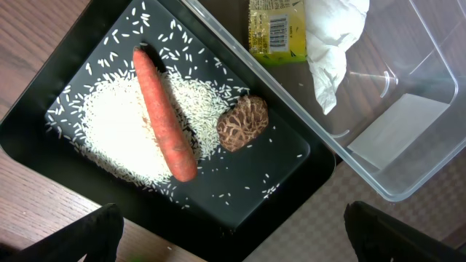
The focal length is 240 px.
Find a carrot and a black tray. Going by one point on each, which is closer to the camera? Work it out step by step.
Carrot: at (177, 151), depth ≈ 23.0 cm
Black tray: at (219, 230), depth ≈ 30.9 cm
Depths: 23.0 < 30.9
Closer: carrot
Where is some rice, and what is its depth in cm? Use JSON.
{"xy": [115, 121], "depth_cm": 23.6}
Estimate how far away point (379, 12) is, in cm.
24.8
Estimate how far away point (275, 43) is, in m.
0.22
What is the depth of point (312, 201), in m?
0.32
